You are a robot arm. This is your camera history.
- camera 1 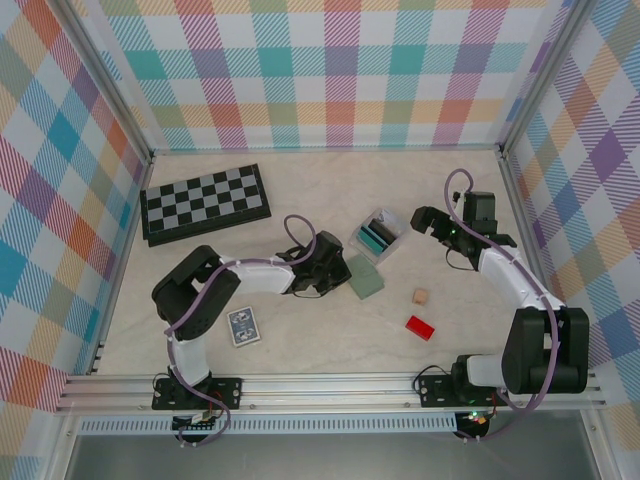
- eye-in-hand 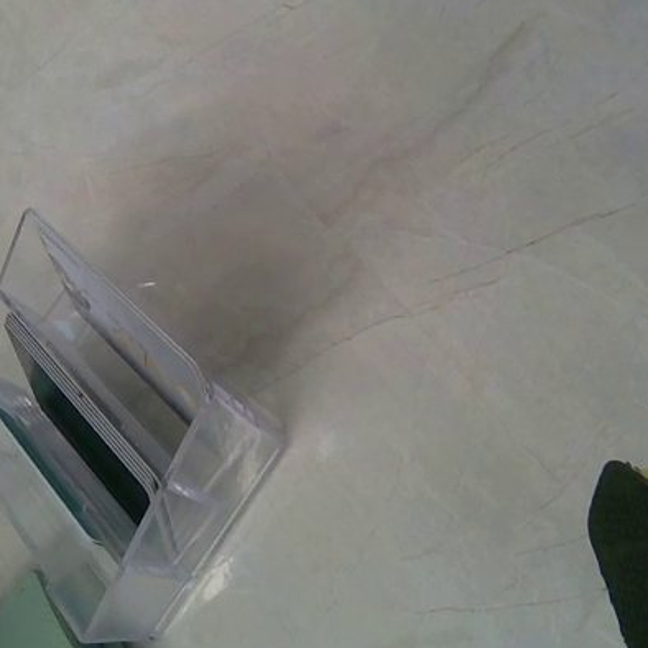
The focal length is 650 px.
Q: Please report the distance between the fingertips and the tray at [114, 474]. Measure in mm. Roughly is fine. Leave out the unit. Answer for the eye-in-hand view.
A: 125
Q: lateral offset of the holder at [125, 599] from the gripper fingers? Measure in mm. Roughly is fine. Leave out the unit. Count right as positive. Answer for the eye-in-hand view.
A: -47
